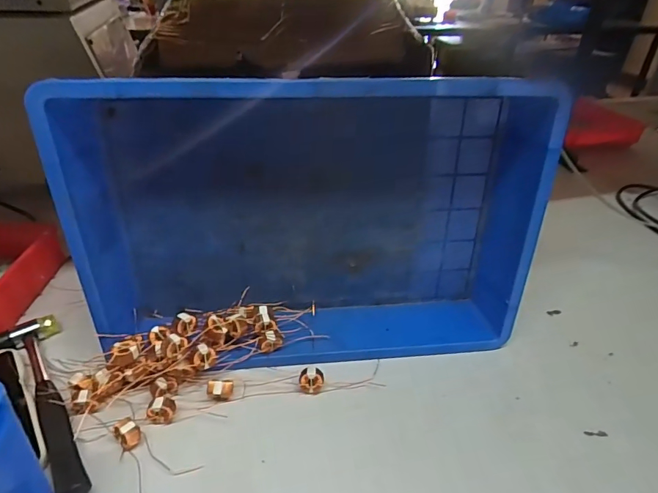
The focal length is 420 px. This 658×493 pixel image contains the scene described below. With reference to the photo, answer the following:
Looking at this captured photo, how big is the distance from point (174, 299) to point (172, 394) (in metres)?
0.11

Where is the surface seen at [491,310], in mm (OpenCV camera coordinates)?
(186, 73, 480)

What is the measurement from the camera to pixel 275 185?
17.25 inches

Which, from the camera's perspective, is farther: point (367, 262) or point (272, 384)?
point (367, 262)

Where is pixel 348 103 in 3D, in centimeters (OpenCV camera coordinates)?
(1.8, -13.9, 40.8)

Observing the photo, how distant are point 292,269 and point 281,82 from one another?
21.9 centimetres

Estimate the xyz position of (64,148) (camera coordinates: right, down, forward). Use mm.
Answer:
(-216, -80, 345)

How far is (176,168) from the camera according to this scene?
16.72 inches

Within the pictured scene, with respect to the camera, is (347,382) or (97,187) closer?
(97,187)

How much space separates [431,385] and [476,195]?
0.691 feet

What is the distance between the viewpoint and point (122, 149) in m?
0.41

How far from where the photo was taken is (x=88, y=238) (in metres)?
0.38

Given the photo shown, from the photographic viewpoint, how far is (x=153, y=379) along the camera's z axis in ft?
1.34

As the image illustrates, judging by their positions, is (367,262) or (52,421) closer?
(52,421)

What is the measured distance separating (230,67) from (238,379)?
32.3 cm

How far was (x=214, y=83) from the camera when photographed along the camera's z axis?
1.079 feet

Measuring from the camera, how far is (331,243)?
477 mm

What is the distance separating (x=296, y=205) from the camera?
17.75 inches

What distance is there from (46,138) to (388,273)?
0.36 m

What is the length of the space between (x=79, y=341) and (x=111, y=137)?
252 mm

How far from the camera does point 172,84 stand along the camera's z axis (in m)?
0.32
